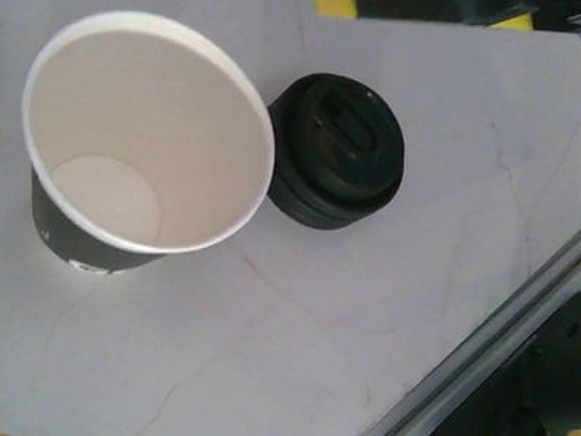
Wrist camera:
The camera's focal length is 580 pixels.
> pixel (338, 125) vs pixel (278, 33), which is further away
Pixel (278, 33).
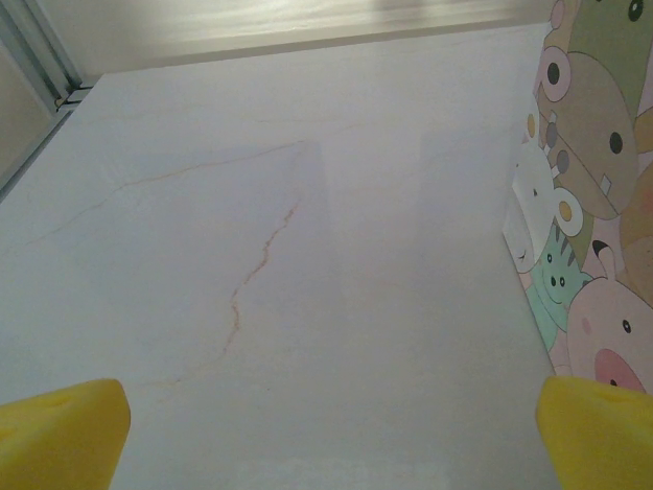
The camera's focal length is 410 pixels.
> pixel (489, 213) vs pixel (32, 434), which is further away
Pixel (489, 213).
